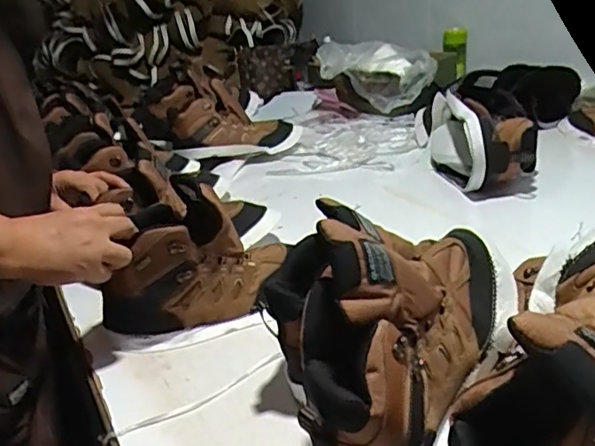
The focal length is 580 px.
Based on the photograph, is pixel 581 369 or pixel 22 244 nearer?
pixel 581 369

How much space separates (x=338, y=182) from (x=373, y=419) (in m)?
0.792

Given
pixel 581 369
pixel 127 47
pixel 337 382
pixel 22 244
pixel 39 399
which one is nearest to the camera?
pixel 581 369

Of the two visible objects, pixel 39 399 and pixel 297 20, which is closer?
pixel 39 399

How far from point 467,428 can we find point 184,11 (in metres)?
2.089

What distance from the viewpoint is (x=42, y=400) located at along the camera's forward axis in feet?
2.644

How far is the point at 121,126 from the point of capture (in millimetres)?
964

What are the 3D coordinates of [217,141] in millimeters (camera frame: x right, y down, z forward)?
(-175, -178, 1266)

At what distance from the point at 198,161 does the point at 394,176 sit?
410 millimetres

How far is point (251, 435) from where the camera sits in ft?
1.747

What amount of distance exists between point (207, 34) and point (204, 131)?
92.8cm

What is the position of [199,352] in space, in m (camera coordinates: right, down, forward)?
(-0.110, 0.146, 0.655)

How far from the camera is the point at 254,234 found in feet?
2.746

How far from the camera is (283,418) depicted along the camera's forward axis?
1.787 ft

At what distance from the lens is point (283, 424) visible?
0.538m

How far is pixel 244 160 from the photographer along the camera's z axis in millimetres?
1256

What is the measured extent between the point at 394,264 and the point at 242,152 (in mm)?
824

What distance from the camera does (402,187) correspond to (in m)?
1.176

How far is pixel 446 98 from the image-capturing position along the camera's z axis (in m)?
1.109

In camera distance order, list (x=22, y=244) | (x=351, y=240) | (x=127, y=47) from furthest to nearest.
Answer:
(x=127, y=47) > (x=22, y=244) > (x=351, y=240)

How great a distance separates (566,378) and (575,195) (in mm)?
1029

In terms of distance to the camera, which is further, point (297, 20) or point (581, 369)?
point (297, 20)

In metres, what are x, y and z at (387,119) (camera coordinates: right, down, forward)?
(0.223, -0.259, 1.445)
